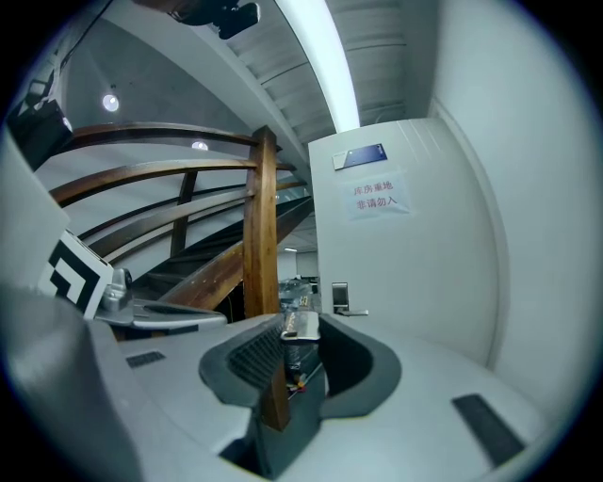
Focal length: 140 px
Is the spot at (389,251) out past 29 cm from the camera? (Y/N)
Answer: Y
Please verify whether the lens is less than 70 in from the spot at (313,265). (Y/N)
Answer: N
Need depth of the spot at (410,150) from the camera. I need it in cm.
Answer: 54.2 cm
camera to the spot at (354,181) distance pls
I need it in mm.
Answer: 652 mm
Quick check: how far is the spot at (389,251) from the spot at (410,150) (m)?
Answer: 0.537 m
